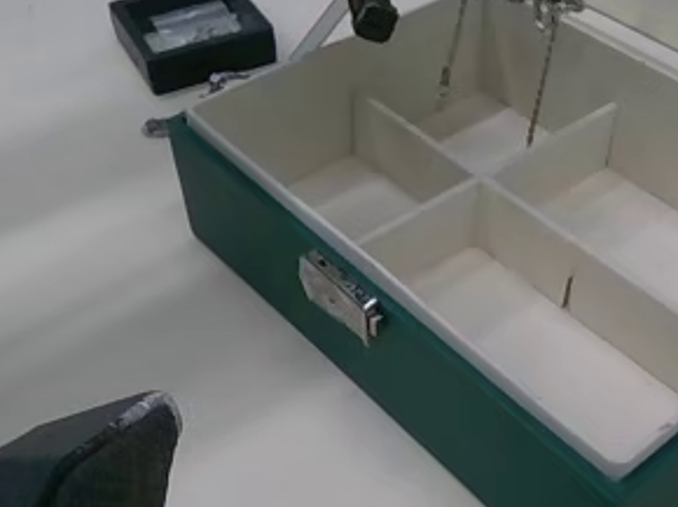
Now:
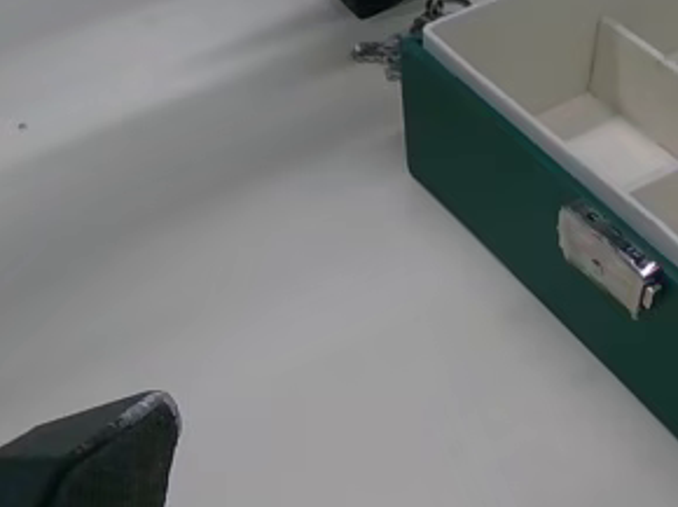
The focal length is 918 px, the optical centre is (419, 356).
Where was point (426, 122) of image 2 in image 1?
[197, 189]
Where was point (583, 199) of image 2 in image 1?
[317, 249]
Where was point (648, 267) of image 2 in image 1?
[369, 302]
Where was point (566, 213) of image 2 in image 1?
[304, 261]
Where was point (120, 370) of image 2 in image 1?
out of view
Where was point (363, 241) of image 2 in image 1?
[149, 298]
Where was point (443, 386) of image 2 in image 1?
[218, 419]
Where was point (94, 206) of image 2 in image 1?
out of view
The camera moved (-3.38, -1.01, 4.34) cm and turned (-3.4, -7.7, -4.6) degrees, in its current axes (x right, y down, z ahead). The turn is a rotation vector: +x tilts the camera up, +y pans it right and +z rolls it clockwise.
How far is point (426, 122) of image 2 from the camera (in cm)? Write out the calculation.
Same point in image 1: (197, 189)
Lens distortion: small
Corrected for the turn = (197, 189) rotated by (3.4, 7.7, 4.6) degrees = (338, 124)
Shift in x = 338 − 426 = -88 px
Pixels from centre = 338 − 419 = -81 px
Depth = (focal length × move right − pixels from centre × move ahead) / shift = (918 × (-3.38) − (-81) × 4.34) / (-88) = (-3102.84 − (-351.54)) / (-88) = -2751.3 / (-88) = 31.3 cm
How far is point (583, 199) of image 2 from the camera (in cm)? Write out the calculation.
Same point in image 1: (317, 249)
Lens distortion: small
Corrected for the turn = (317, 249) rotated by (3.4, 7.7, 4.6) degrees = (451, 191)
Shift in x = 451 − 583 = -132 px
Pixels from centre = 451 − 419 = 32 px
Depth = (focal length × move right − pixels from centre × move ahead) / shift = (918 × (-3.38) − 32 × 4.34) / (-132) = (-3102.84 − 138.88) / (-132) = -3241.72 / (-132) = 24.6 cm
